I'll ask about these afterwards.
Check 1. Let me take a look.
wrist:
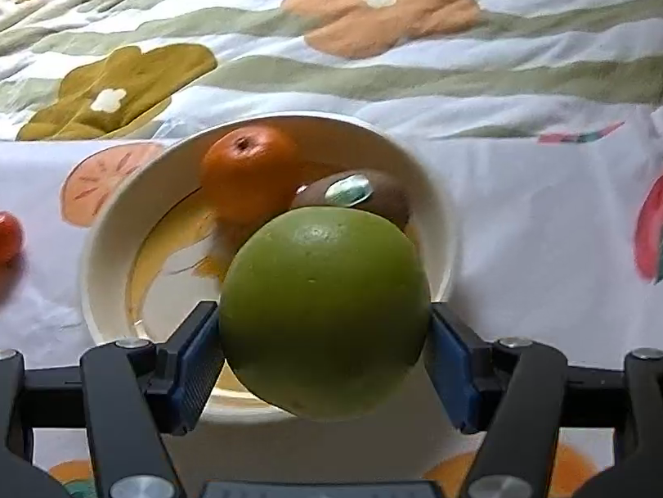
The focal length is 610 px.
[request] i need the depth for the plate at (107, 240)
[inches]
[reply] 13.0
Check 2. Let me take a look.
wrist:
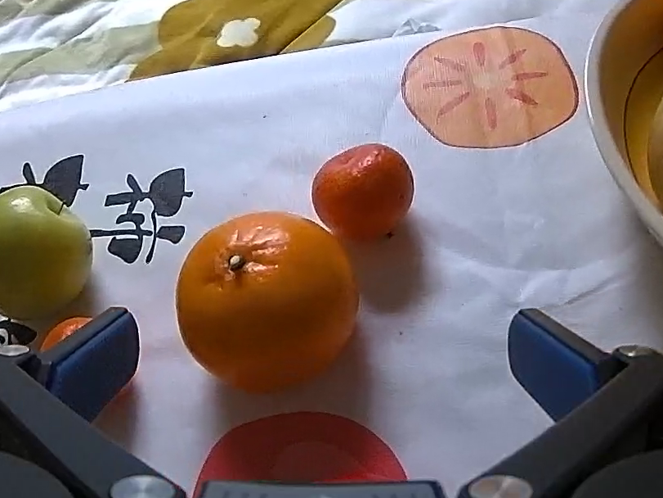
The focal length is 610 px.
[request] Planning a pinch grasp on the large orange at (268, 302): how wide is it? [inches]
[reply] 2.4
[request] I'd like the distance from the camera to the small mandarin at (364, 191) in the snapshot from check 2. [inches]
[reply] 8.7
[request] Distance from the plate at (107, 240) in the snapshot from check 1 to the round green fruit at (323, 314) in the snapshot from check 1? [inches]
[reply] 9.7
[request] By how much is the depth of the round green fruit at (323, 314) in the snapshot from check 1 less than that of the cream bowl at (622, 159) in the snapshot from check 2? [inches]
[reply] 3.0
